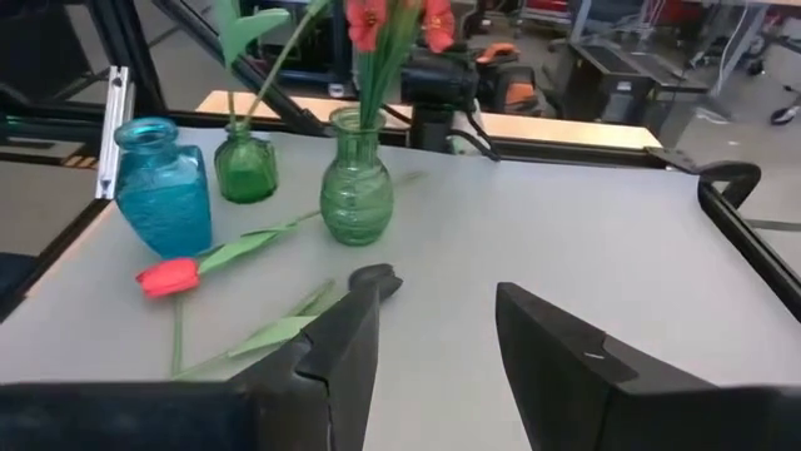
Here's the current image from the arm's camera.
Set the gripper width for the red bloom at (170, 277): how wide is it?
27 mm
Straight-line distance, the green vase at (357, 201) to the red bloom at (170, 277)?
171 mm
